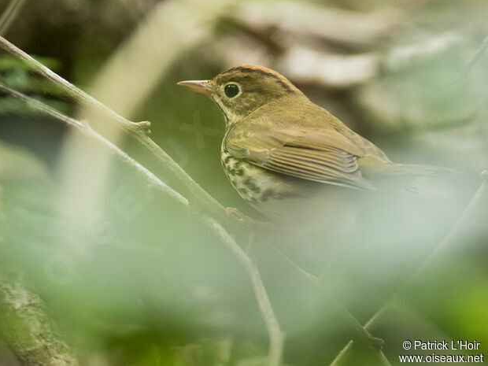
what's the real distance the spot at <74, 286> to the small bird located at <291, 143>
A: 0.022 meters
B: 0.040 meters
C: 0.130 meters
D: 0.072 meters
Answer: C
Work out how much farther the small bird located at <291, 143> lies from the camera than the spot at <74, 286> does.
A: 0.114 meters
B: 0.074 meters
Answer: B
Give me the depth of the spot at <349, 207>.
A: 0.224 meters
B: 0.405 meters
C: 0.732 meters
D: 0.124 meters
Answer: B
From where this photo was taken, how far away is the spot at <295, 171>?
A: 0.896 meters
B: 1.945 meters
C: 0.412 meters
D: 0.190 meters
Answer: C
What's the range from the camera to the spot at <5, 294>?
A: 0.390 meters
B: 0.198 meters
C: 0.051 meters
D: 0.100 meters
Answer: A
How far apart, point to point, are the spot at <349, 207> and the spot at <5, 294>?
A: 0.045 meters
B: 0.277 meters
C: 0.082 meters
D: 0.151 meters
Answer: D
